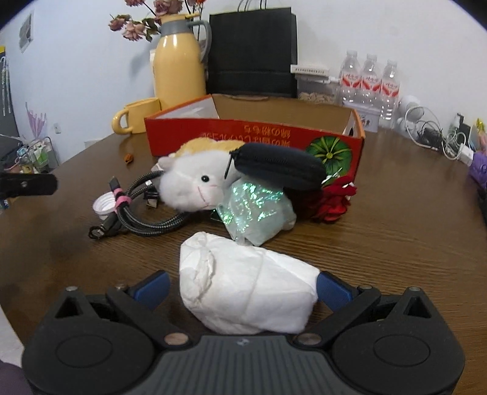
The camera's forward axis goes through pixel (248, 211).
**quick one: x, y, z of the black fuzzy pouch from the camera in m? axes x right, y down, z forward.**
(0.028, -0.036, 0.151)

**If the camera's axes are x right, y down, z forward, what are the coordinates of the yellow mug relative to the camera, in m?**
(-0.269, -0.264, 0.464)

